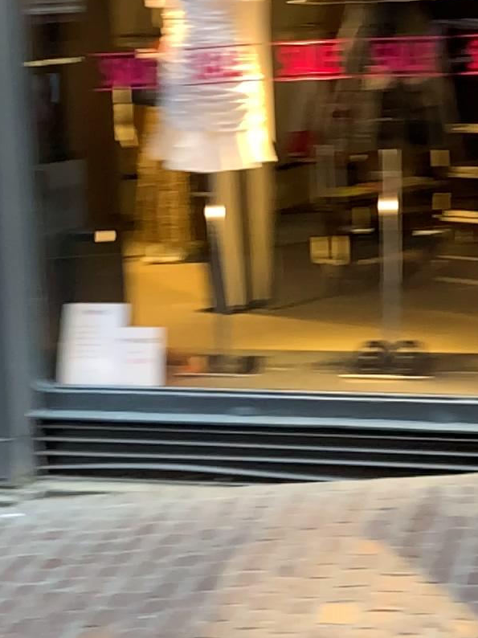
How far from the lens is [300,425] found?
4368 mm

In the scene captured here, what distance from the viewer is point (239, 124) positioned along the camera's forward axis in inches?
178

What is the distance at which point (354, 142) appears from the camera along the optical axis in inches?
174

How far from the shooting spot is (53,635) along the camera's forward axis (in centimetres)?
335

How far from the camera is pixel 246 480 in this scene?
14.5ft

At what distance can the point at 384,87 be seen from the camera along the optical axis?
170 inches

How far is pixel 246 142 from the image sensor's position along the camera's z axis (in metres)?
4.56

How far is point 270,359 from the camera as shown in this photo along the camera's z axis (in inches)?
180

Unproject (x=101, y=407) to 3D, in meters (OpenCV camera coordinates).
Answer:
(-0.48, 0.30, 4.54)

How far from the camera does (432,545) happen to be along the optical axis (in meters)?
3.54
